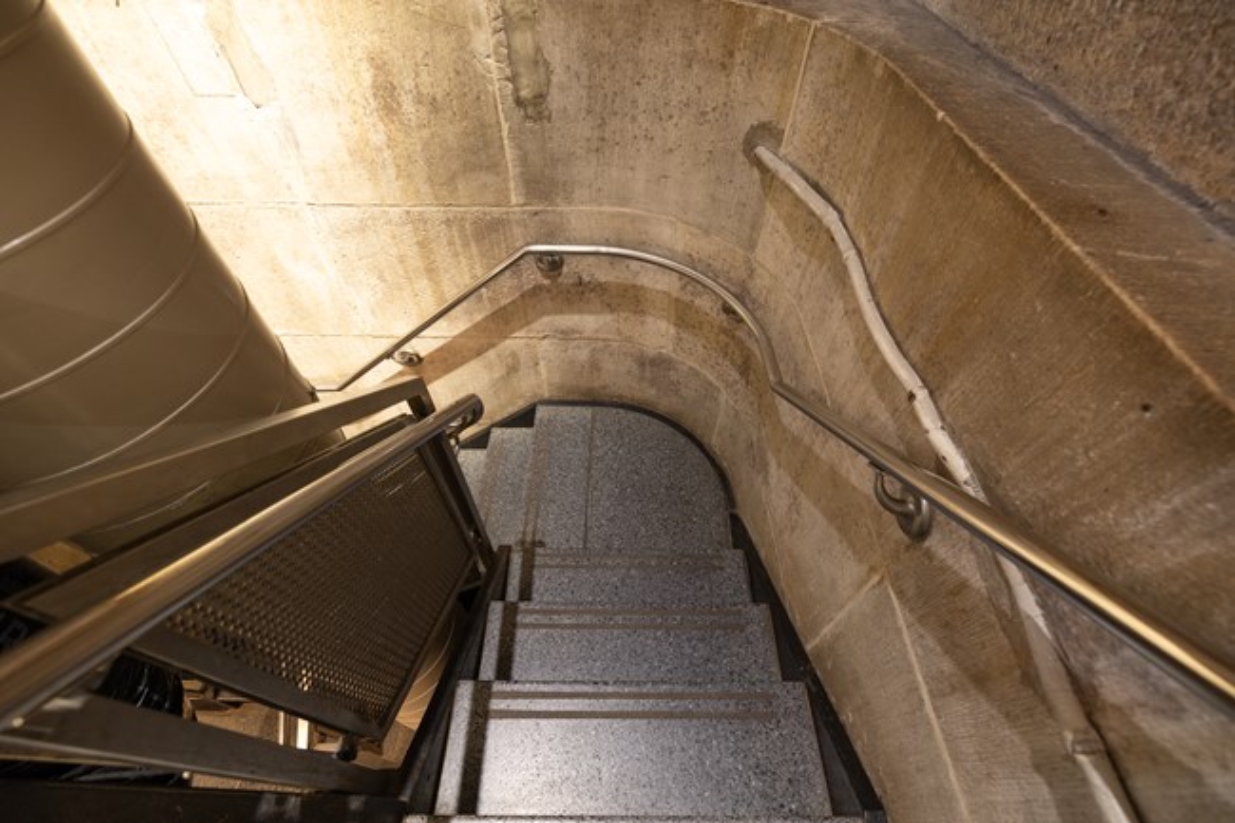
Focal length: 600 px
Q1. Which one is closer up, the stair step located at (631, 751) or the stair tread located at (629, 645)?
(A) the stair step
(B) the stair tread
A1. (A) the stair step

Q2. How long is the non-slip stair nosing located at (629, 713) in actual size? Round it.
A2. 2 feet.

